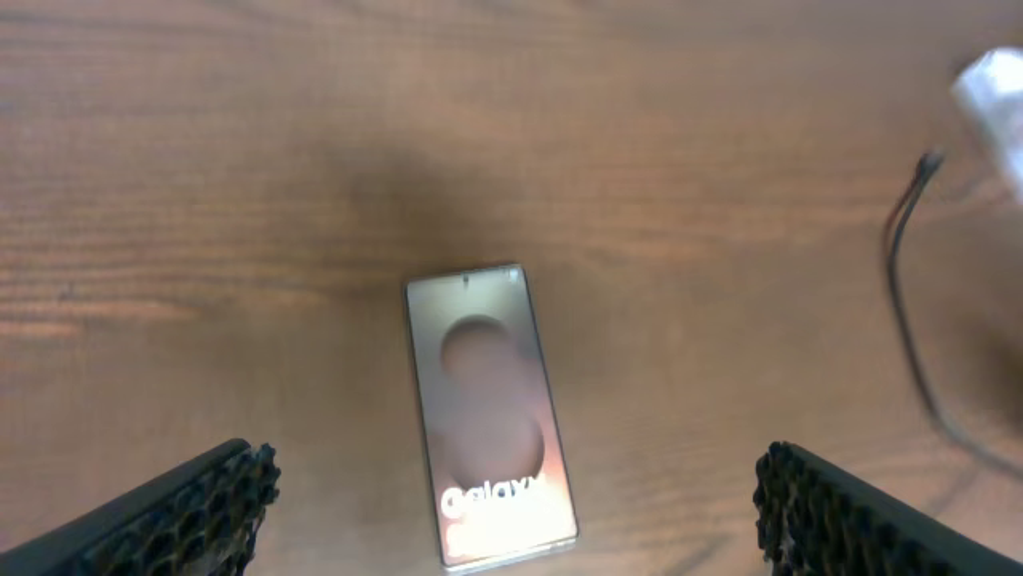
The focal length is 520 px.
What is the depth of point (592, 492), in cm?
30.1
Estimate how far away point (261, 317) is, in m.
0.304
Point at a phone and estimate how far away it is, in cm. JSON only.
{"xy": [496, 461], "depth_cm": 29.2}
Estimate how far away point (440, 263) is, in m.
0.335
